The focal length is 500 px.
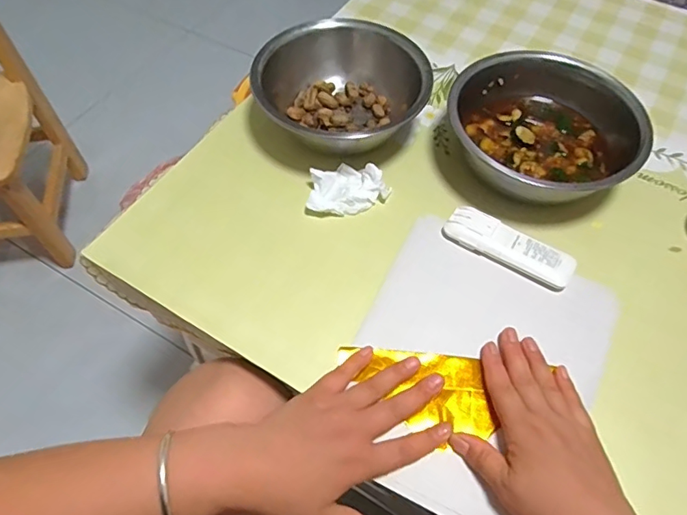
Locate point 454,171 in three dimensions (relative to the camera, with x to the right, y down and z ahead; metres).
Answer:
(0.125, -0.097, 0.566)

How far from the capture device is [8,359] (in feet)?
3.488

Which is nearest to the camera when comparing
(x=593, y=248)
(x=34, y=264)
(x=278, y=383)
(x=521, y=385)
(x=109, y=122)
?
(x=521, y=385)

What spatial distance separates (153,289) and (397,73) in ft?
1.175

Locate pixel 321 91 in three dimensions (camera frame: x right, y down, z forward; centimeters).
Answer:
(-2.7, -20.2, 61.1)

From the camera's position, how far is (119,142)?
1345 millimetres

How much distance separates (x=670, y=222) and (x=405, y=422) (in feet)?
1.177

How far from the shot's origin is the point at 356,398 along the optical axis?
15.58 inches

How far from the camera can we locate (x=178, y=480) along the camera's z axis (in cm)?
32.6

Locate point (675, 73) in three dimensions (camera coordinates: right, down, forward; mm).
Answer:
(435, -241, 657)

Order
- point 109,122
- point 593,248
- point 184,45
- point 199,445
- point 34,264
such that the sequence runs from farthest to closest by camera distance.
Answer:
point 184,45 > point 109,122 > point 34,264 > point 593,248 > point 199,445

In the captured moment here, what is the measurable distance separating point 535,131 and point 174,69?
4.234 feet

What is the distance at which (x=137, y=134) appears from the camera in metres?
1.373

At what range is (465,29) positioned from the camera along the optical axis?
0.708 metres

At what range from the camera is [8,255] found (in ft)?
3.669

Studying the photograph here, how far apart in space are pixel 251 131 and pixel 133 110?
3.226ft

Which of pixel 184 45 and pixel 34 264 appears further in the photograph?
pixel 184 45

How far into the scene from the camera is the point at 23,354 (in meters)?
1.063

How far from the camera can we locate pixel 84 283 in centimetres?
104.9

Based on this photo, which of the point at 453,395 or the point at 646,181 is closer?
the point at 453,395

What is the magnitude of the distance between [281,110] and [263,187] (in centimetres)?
11.3

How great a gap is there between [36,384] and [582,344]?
1090mm

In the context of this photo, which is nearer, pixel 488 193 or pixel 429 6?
pixel 488 193
